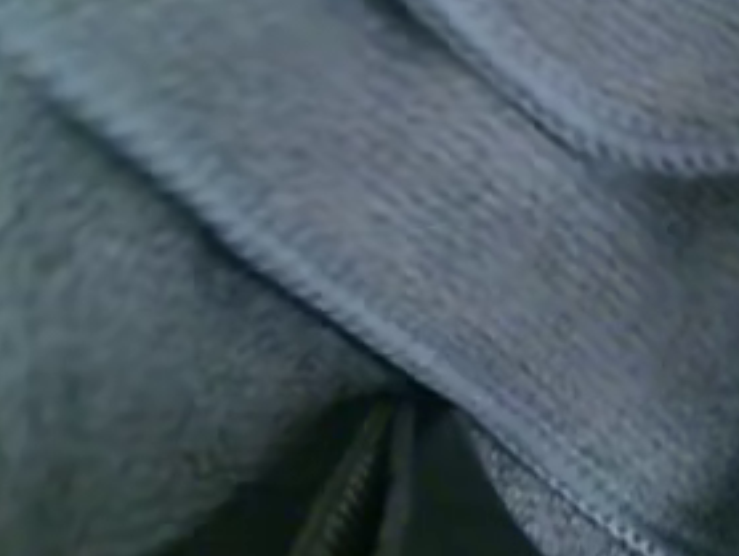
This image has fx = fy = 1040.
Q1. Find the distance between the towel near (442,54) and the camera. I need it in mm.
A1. I'd say 121 mm.

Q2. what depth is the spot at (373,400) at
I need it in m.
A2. I'd say 0.122 m.

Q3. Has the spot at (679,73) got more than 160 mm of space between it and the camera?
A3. no

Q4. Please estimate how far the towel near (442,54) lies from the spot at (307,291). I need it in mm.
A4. Best guess: 32 mm.

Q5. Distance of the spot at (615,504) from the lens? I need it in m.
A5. The spot at (615,504) sits about 0.130 m away.

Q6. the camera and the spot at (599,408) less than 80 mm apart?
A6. no

